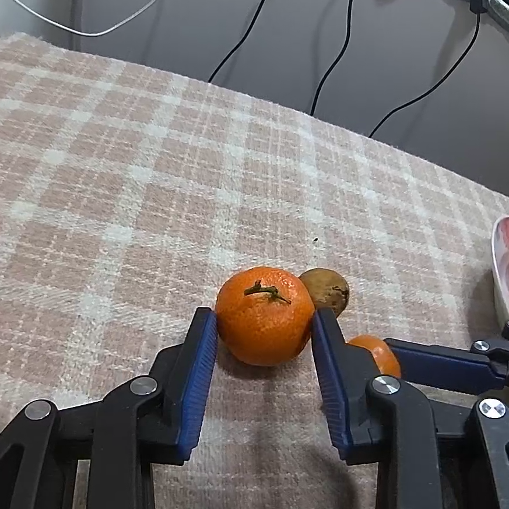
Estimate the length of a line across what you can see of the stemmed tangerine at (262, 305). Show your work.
True span ≈ 3.6 cm
Endpoints: (252, 268), (279, 364)
Apparent span = √((279 − 252)² + (364 − 268)²) = 100 px
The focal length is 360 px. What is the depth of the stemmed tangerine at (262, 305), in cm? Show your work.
Depth = focal length × true span / apparent span = 360 × 3.6 / 100 = 13.0 cm
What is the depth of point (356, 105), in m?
0.471
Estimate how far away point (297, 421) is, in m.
0.125
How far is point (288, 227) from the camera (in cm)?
18.9
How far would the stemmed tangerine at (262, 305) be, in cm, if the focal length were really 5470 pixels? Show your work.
Depth = focal length × true span / apparent span = 5470 × 3.6 / 100 = 196.9 cm
